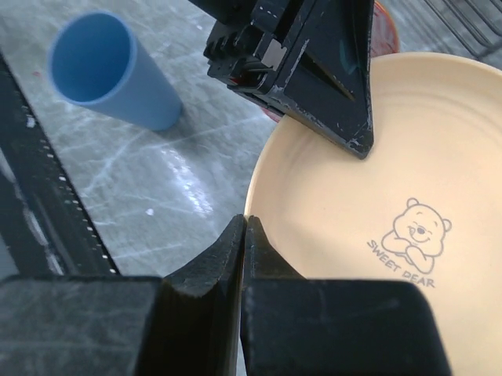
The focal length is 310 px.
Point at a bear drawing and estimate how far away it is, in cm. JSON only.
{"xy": [416, 239], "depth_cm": 18.4}
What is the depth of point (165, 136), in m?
0.39
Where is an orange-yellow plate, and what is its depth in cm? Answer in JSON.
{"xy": [410, 213], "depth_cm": 18.7}
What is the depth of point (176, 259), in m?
0.37
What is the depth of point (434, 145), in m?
0.19
